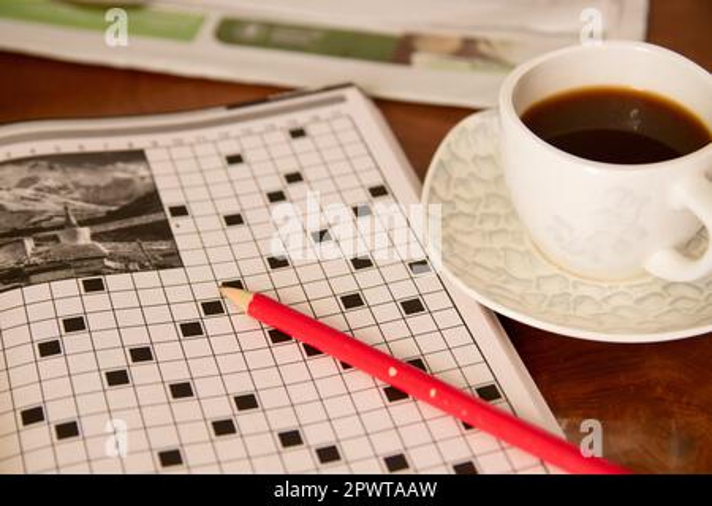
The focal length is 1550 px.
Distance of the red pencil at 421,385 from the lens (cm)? 47.4 cm
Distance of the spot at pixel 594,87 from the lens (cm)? 53.0 cm
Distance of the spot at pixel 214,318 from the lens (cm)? 50.3 cm
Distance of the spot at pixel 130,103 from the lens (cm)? 60.1 cm
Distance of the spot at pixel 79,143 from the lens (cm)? 56.4 cm
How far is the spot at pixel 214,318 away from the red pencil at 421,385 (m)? 0.074 m
